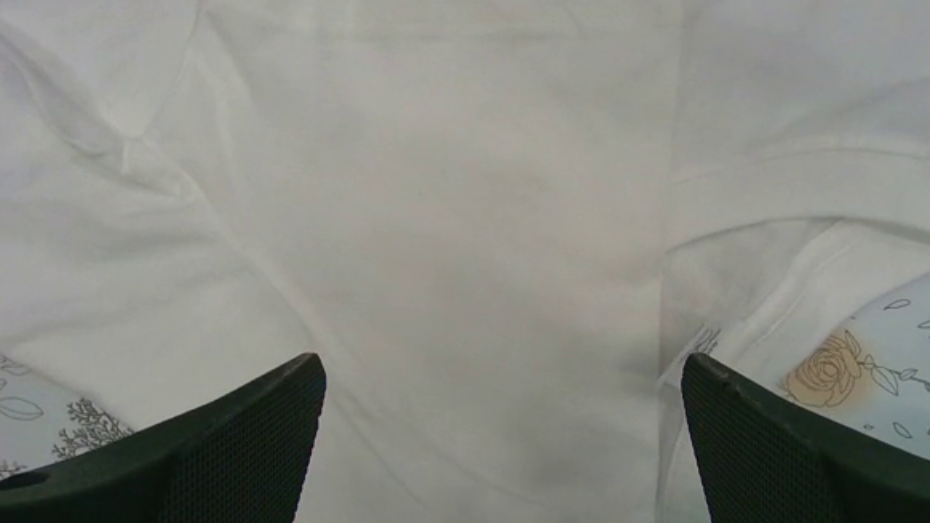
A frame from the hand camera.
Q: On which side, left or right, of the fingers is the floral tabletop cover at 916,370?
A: Right
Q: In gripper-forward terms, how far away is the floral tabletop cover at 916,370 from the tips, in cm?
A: 3.6 cm
